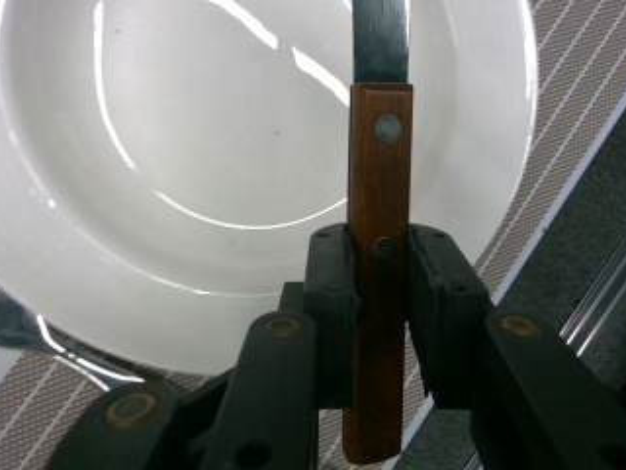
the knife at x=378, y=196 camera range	84 mm.
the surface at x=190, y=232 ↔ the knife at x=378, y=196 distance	103 mm.
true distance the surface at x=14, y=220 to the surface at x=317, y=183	103 mm.
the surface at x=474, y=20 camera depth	158 mm.
